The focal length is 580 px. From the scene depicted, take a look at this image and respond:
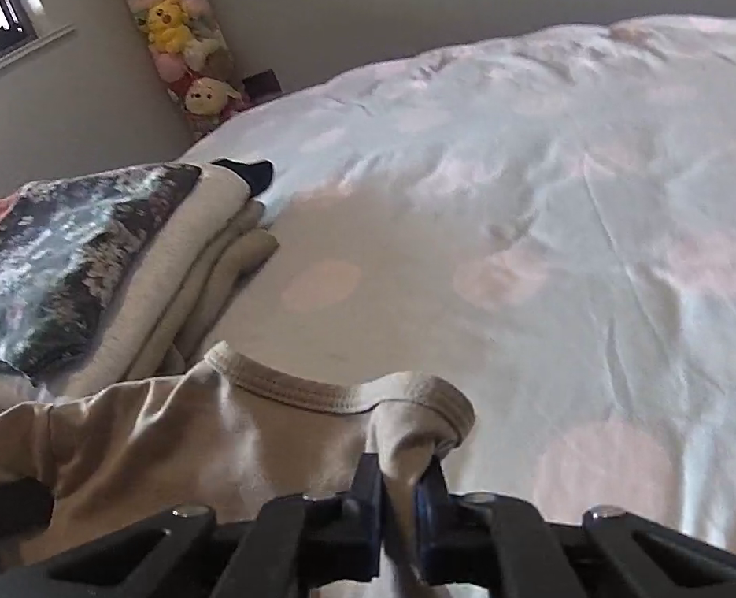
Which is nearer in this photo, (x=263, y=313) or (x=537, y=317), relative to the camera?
(x=537, y=317)

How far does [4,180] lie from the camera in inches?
57.88

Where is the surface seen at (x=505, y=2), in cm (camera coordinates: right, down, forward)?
(40.2, -89.8, 158.7)

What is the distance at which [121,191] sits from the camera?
532 mm

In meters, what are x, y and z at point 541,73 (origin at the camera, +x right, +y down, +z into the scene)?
(0.237, -0.317, 0.758)

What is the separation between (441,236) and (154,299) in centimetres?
24.0

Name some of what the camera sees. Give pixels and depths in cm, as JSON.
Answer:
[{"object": "dark floral folded cloth", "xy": [58, 271], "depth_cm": 41.5}, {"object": "wide bed", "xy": [688, 208], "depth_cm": 40.4}]

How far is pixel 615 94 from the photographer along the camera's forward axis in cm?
62.1

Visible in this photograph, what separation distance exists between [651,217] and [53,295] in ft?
1.486

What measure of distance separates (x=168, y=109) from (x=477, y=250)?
192.0 cm

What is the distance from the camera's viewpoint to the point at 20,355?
35.7cm

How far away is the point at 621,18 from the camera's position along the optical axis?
4.825ft

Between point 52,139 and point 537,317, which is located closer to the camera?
point 537,317

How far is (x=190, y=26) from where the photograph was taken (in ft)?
6.045

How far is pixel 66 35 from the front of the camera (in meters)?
1.644

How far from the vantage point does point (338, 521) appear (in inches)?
3.69

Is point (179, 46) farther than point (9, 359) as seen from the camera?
Yes

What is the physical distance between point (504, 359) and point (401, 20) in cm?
168.1
